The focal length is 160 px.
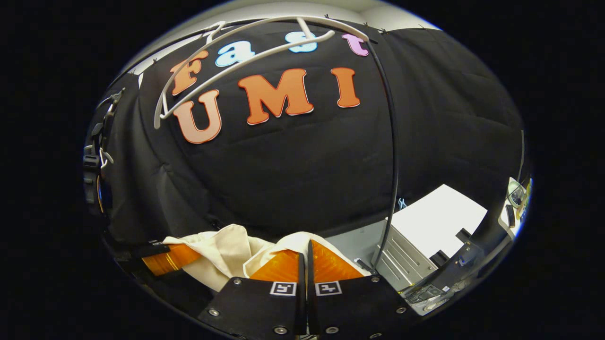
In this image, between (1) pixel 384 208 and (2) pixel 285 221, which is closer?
(2) pixel 285 221

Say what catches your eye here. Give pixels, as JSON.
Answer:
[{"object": "garment", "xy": [222, 250]}]

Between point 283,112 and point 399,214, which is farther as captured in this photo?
point 283,112

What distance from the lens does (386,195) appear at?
1208 millimetres

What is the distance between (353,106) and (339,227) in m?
1.122

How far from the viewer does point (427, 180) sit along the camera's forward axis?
1.092 metres

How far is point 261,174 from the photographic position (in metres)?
0.880

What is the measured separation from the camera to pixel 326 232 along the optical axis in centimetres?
122.2

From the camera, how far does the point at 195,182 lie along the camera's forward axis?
2.785ft

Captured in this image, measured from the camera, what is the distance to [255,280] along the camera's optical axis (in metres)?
0.064

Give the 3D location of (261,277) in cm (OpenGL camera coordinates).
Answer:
(-2.8, -7.8, -7.3)

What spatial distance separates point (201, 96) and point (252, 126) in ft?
1.290

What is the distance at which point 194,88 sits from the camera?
55.1 cm

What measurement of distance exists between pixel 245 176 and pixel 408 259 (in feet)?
3.291

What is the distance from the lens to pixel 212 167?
2.614 feet

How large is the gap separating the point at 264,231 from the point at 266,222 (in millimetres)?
132

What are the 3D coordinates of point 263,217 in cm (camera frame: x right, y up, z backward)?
(-29.1, -37.1, -103.5)

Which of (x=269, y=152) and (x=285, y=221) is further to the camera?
(x=285, y=221)
